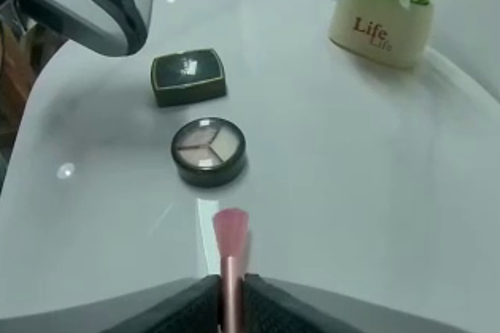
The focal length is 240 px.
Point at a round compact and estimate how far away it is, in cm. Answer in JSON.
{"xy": [210, 146], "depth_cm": 15.3}
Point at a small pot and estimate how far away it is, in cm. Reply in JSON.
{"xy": [372, 26], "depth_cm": 22.7}
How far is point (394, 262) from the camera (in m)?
0.118
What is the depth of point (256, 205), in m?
0.145
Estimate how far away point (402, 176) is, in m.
0.154
